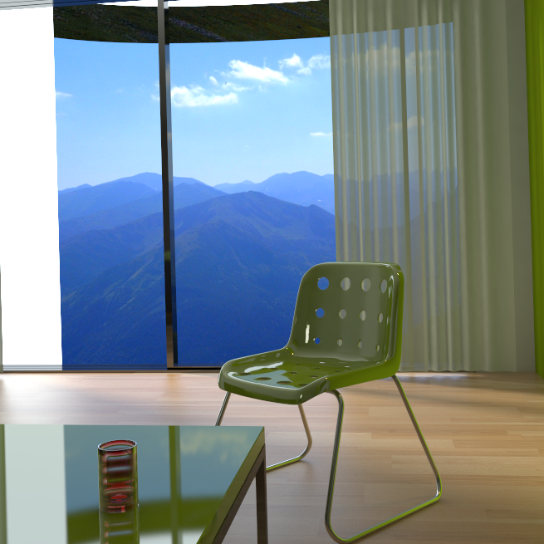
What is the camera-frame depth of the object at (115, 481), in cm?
143.8
